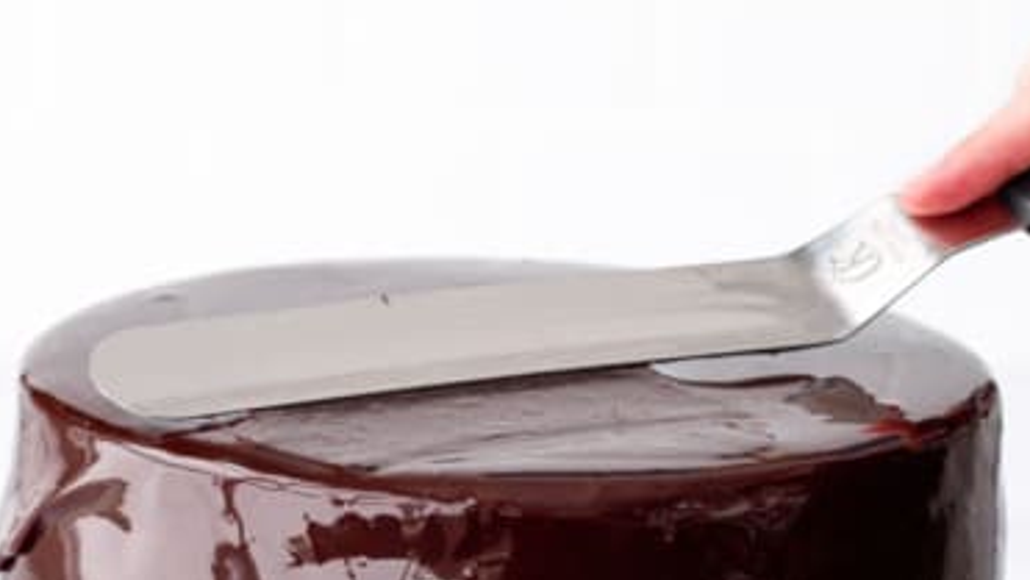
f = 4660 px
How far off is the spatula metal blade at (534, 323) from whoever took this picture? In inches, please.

35.3 in

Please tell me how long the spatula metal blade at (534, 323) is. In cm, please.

17.7 cm

